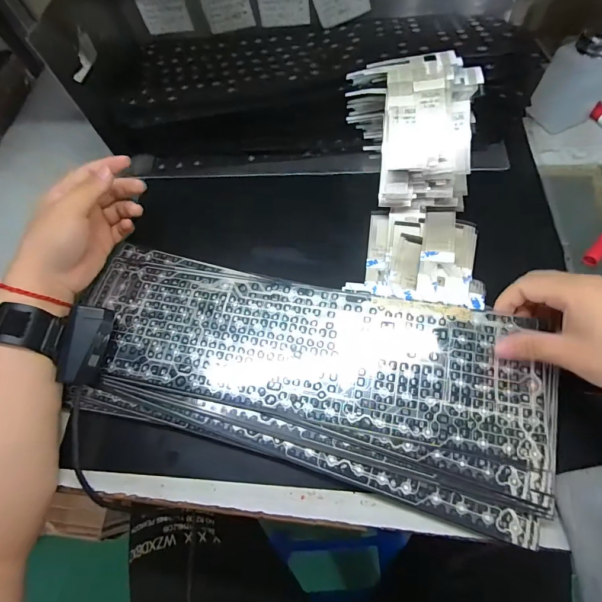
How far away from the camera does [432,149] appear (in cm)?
33.7

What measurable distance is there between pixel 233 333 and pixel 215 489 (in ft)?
0.447

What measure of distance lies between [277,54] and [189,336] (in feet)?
1.147

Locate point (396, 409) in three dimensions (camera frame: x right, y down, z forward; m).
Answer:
(0.079, 0.090, 0.302)

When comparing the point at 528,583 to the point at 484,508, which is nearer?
the point at 484,508

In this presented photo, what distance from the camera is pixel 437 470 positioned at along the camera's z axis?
285 millimetres

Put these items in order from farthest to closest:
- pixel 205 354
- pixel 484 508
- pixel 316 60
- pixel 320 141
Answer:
pixel 320 141, pixel 316 60, pixel 205 354, pixel 484 508

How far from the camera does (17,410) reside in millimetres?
312

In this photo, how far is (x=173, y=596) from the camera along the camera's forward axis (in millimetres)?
482

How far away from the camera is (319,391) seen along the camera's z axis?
31.4cm

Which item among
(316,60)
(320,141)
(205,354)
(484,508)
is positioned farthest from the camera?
(320,141)

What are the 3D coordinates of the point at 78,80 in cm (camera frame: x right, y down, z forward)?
(-23.8, -23.5, 38.8)

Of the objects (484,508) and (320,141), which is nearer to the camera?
(484,508)

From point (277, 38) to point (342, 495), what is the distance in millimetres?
518

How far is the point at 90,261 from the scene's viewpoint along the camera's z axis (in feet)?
1.223

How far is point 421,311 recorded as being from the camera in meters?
0.328

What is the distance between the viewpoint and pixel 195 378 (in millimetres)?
333

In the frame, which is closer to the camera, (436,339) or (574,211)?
(436,339)

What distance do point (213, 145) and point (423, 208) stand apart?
10.62 inches

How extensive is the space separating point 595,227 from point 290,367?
35.0 cm

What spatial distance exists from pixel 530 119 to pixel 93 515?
1.205 m

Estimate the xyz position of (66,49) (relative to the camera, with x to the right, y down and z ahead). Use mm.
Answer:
(-241, -258, 373)

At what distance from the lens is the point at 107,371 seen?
34.5 centimetres
